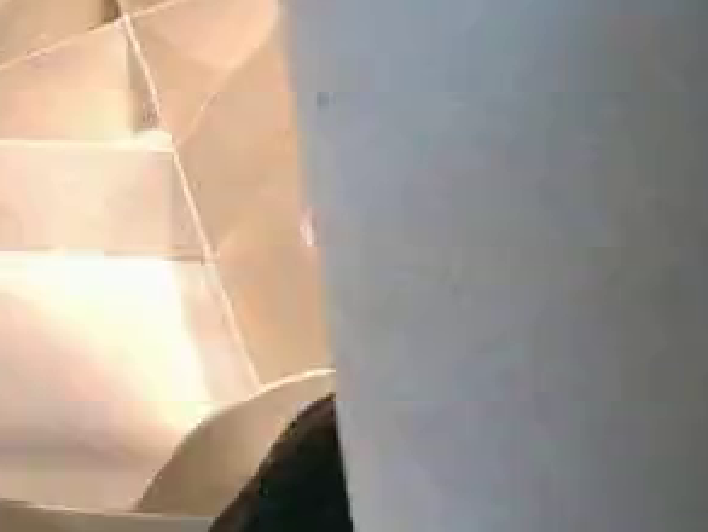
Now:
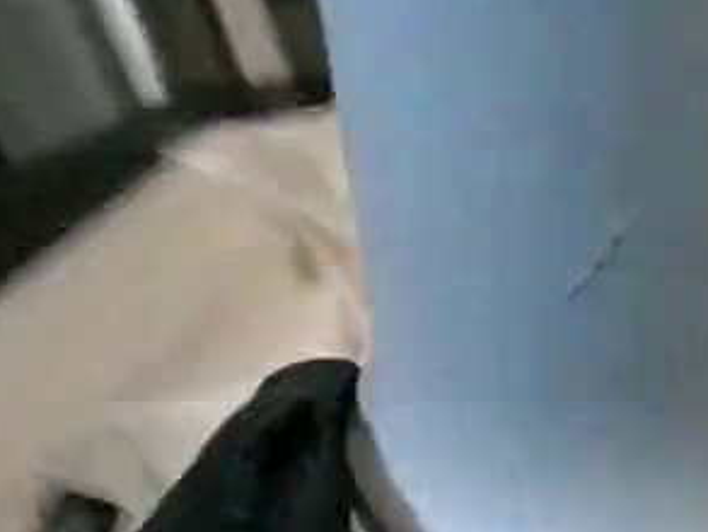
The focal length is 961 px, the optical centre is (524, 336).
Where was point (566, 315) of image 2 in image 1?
moved
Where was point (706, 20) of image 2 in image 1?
moved
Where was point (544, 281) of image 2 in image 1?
moved
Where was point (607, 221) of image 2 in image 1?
moved
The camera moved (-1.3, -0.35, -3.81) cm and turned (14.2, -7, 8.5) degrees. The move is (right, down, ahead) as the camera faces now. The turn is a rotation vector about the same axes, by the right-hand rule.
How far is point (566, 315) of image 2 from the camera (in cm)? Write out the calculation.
Match in image 1: it moved, so can't triangulate
Depth by eye: about 5.8 cm
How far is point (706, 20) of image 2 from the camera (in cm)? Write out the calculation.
Match in image 1: it moved, so can't triangulate
Depth by eye: about 5.0 cm
